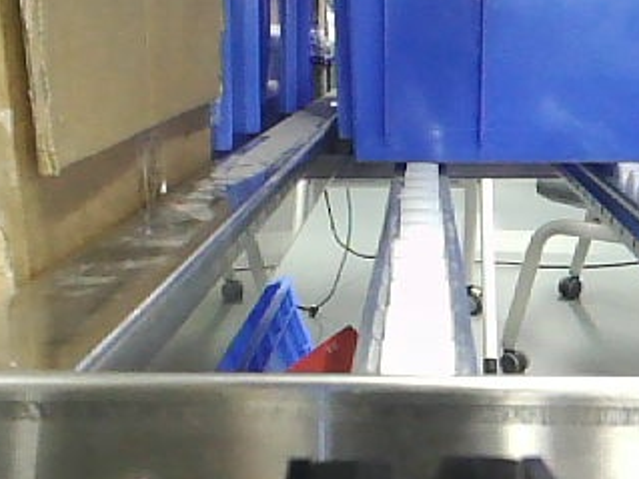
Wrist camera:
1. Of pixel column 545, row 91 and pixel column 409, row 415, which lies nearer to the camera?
pixel column 409, row 415
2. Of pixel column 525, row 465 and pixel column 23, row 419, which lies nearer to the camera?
pixel column 525, row 465
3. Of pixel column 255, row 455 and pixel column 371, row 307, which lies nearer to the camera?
pixel column 255, row 455
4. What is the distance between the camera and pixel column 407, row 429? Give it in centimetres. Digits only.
21.3
